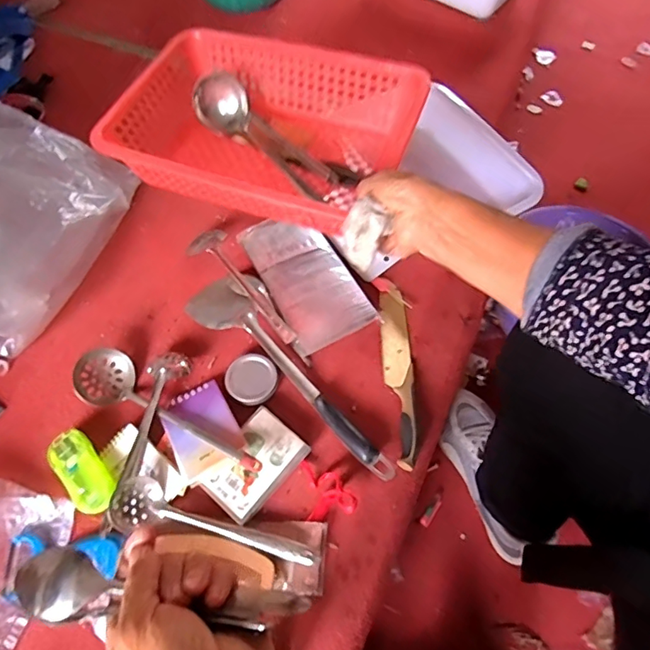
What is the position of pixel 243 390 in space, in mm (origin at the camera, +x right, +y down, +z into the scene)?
(-97, 78, 596)

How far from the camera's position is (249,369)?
1.988 ft

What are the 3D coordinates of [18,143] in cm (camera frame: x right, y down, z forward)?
(-41.6, -24.6, 68.0)

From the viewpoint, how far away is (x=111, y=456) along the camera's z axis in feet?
1.86

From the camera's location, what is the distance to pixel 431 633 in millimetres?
648

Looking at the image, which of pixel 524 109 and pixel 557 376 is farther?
pixel 524 109

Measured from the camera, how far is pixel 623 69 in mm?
1228

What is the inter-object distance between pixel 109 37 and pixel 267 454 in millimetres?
891

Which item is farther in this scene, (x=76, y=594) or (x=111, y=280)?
(x=111, y=280)

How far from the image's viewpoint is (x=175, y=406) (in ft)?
1.94

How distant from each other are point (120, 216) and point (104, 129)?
19.4cm

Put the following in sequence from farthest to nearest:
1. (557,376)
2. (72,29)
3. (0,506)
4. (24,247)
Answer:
(72,29) → (24,247) → (0,506) → (557,376)

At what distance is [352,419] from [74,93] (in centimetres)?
74.4

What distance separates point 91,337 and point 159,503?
0.24m

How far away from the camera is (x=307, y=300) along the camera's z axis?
0.66 meters

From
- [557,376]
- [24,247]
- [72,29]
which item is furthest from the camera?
[72,29]

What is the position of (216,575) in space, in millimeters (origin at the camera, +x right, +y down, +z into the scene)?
(-60, 137, 277)

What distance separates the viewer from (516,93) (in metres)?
1.14

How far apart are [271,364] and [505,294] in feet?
1.05

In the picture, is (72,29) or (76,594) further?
(72,29)

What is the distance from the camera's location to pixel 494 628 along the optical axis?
0.65 metres

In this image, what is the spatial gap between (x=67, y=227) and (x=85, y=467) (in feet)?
1.07

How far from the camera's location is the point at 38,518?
21.15 inches
